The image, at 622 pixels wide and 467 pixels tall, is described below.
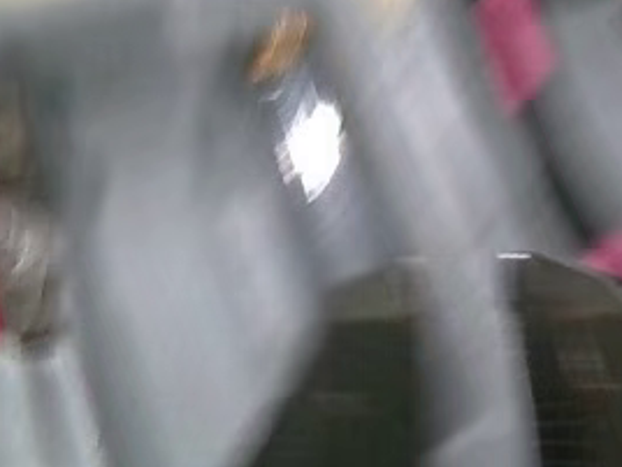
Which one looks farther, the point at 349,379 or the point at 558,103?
the point at 558,103

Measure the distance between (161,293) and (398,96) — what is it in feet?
0.17

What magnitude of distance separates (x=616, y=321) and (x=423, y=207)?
71 mm

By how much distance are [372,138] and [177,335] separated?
0.147 ft

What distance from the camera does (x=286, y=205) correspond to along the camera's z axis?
0.15 m

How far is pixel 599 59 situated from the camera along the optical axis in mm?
165

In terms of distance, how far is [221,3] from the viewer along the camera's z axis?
15.9 centimetres

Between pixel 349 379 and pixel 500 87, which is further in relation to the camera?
pixel 500 87

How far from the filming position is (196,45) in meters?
0.16

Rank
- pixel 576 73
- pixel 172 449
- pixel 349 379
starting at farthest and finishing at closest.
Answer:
pixel 576 73
pixel 172 449
pixel 349 379

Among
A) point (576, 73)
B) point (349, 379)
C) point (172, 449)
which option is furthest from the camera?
point (576, 73)

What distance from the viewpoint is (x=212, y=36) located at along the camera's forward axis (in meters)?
0.16

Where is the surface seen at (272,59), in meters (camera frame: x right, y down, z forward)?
(-0.006, -0.030, 0.159)

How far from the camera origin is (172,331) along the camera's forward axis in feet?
0.48

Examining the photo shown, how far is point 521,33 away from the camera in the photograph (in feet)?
0.53

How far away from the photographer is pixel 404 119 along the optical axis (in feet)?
0.50

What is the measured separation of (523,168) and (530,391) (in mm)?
78

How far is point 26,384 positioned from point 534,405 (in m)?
0.08

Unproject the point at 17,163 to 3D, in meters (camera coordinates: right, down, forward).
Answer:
(-0.048, -0.012, 0.155)

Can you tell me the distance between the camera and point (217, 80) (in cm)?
16.1

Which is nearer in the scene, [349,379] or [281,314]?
[349,379]

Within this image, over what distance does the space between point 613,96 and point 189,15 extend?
0.08 m

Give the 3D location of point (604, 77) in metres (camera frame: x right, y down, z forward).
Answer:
(0.054, -0.029, 0.163)
